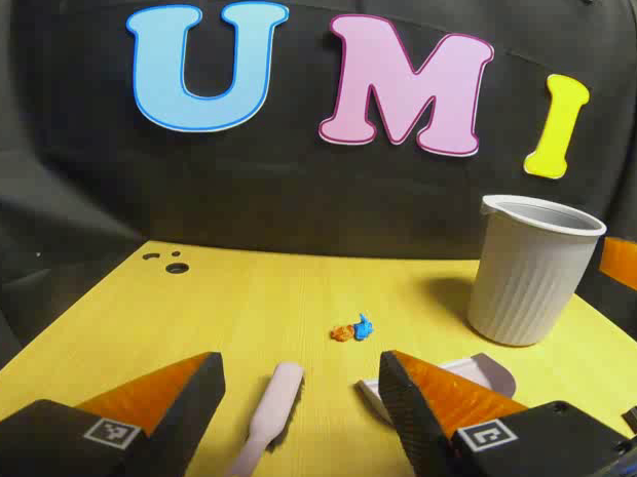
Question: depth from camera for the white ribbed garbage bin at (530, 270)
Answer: 41.6 centimeters

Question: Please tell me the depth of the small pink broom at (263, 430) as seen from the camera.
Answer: 27.6 centimeters

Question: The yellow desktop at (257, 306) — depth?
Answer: 57.9 centimeters

